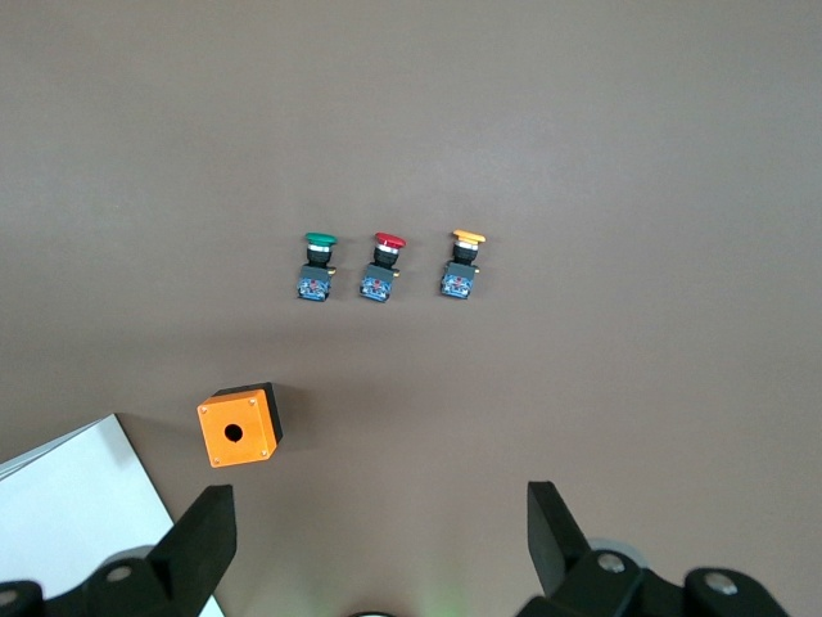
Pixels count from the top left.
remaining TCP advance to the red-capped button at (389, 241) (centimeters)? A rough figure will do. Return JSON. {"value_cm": 43}
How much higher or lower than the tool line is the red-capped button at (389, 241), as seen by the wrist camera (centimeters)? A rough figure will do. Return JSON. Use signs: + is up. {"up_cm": 9}
